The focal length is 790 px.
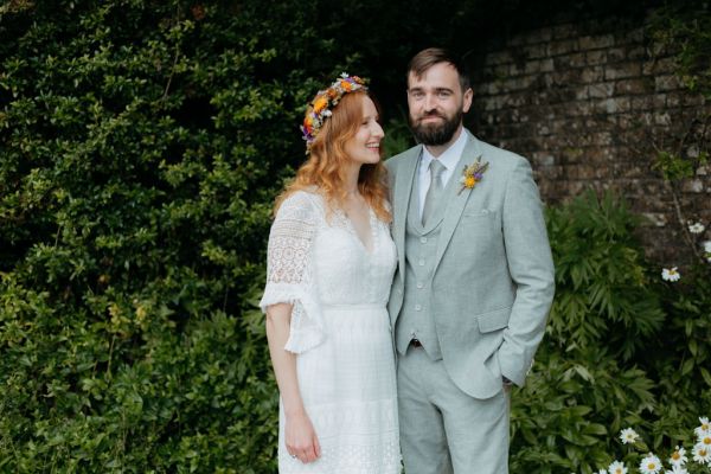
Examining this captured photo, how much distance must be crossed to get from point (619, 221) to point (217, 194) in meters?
2.46

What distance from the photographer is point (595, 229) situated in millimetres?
4777

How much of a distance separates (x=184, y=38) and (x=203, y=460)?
233 cm

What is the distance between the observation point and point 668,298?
490 centimetres

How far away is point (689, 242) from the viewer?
501cm

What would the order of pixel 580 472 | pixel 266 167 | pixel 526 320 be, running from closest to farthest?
pixel 526 320 < pixel 580 472 < pixel 266 167

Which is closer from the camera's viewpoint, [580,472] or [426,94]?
[426,94]

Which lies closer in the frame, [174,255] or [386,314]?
[386,314]

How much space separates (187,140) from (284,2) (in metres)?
1.01

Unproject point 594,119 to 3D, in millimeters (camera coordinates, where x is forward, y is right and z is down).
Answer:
(5438, 1634, -807)

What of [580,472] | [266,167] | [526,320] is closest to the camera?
[526,320]

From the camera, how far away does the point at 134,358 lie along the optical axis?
14.5 ft

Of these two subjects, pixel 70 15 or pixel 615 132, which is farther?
pixel 615 132

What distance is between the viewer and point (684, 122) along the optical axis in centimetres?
507

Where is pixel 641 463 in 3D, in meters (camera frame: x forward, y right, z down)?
(3.73, 1.34, 1.07)

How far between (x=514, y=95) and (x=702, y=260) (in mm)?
1790

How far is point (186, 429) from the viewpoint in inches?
161

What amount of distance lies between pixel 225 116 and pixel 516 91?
92.0 inches

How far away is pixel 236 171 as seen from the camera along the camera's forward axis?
14.8 feet

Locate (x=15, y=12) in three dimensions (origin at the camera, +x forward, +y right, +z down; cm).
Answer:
(416, -178, -118)

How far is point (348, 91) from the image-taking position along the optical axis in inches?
115

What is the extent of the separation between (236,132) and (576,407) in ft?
8.03

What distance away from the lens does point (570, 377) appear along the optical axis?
13.8ft
